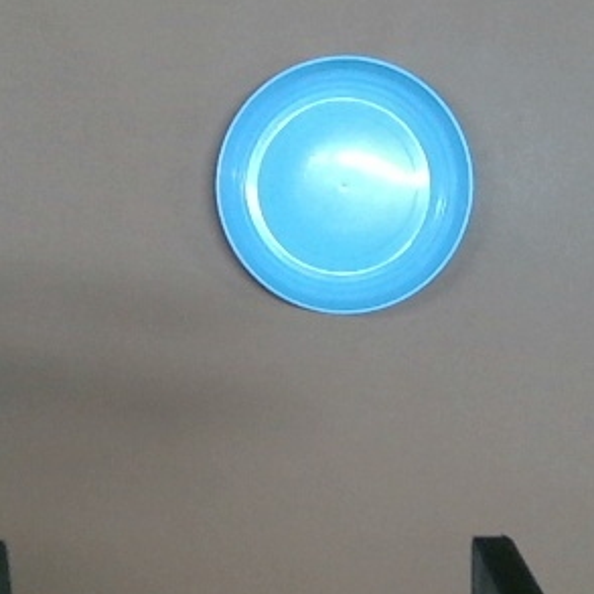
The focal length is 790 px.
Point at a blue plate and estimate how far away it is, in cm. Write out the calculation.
Pixel: (345, 177)
Endpoints: (344, 57), (344, 313)
Size in the image = 313 - 57 = 256 px
True size ≈ 19.7 cm
Depth = focal length · true size / size in the image = 790 · 19.7 / 256 = 60.8 cm
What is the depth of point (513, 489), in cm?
64.3
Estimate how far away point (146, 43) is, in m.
0.620
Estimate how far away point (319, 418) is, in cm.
64.0
